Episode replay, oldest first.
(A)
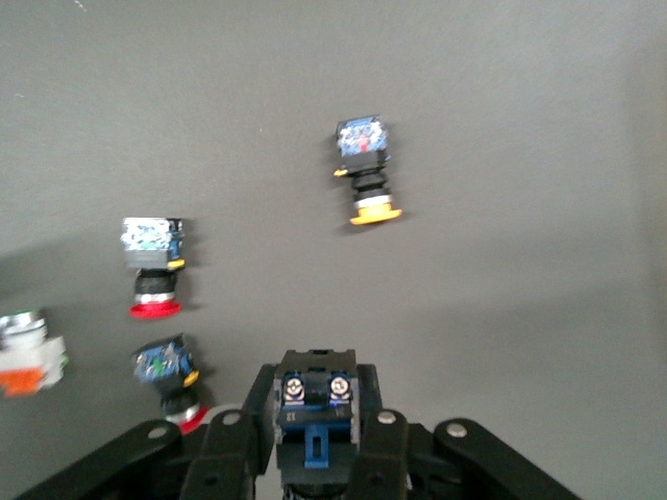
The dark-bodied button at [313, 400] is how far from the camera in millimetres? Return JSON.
{"result_mm": 125}
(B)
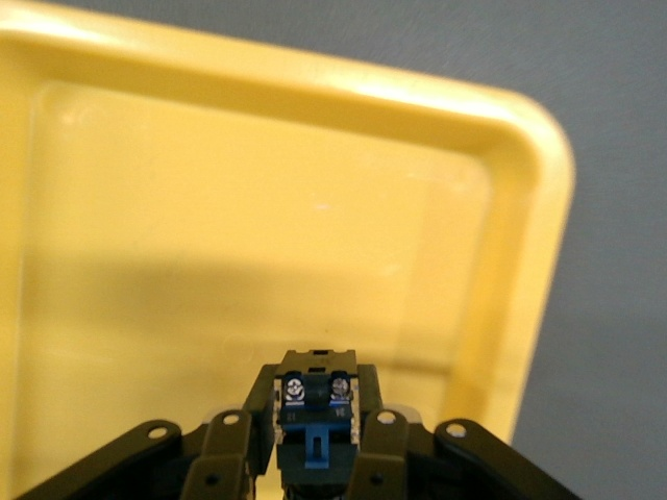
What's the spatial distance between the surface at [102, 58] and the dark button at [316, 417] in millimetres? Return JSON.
{"result_mm": 165}
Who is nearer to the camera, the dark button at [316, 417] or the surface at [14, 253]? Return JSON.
{"result": "dark button at [316, 417]"}
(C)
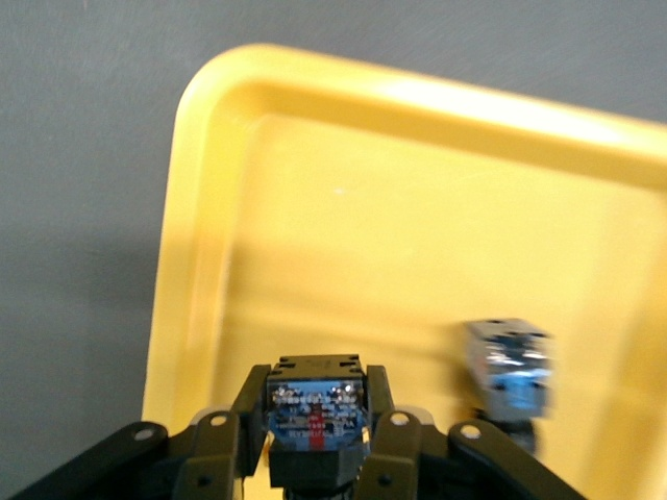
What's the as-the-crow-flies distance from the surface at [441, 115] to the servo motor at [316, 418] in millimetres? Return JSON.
{"result_mm": 135}
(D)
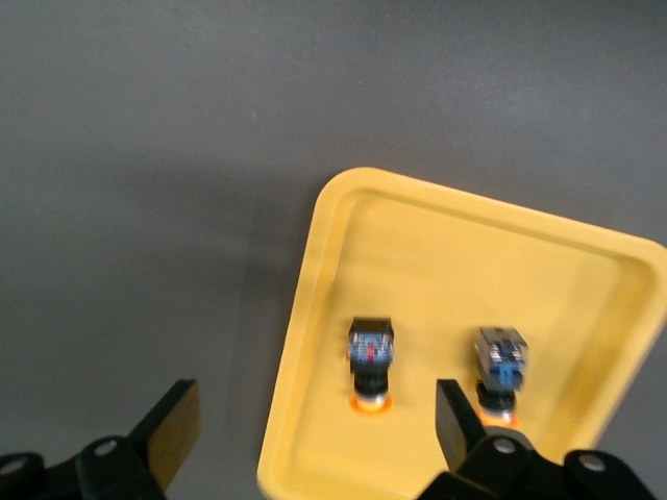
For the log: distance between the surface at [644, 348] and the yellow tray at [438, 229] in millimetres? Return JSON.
{"result_mm": 177}
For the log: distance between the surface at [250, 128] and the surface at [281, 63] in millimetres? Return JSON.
{"result_mm": 53}
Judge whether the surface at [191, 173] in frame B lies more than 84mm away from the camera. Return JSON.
{"result": true}
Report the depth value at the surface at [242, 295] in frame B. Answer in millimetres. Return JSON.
{"result_mm": 199}
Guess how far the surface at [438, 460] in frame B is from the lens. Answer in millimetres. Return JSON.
{"result_mm": 104}
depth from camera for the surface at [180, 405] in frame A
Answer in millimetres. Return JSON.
{"result_mm": 322}
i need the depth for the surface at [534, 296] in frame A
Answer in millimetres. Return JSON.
{"result_mm": 346}
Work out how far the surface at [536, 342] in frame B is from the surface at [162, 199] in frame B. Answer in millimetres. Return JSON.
{"result_mm": 200}
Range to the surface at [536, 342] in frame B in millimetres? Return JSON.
{"result_mm": 207}
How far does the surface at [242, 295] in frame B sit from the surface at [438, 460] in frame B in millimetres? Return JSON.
{"result_mm": 124}
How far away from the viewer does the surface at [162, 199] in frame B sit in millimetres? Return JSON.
{"result_mm": 192}
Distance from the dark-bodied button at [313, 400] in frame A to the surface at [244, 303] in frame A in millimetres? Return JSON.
{"result_mm": 227}
